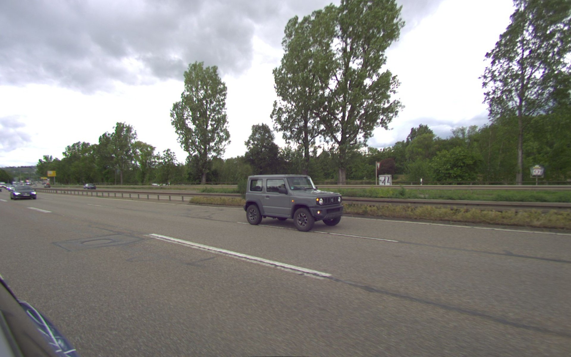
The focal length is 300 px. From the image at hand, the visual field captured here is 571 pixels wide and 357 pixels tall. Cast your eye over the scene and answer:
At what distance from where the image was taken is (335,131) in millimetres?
36911

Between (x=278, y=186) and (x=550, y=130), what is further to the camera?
(x=550, y=130)

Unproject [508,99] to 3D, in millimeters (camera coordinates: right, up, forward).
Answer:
(21344, 7089, 27781)

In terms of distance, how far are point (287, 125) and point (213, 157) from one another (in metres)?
21.5

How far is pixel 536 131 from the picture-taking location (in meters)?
26.0

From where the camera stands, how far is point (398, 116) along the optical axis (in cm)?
3472

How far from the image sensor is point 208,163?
59684mm

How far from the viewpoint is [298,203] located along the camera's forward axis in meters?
10.2

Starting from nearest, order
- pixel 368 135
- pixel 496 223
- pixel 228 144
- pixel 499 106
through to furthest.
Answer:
pixel 496 223
pixel 499 106
pixel 368 135
pixel 228 144

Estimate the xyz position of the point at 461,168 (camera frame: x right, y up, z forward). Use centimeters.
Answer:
(1848, 89, 3044)

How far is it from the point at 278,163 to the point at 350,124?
55.4ft

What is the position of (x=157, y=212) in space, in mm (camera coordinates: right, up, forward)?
(-5806, -1613, 13942)

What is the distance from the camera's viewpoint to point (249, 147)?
47084 millimetres

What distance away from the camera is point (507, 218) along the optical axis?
8.72 m

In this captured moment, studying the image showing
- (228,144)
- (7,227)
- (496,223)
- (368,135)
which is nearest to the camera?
(496,223)

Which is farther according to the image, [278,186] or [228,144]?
[228,144]

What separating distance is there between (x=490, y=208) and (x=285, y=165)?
138 ft

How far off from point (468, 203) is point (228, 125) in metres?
55.2

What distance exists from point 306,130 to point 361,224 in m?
33.8

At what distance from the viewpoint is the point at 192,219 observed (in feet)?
36.4

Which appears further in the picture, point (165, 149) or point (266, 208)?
point (165, 149)

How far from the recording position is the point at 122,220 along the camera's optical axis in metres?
11.2

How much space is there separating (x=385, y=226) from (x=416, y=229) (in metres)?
0.86
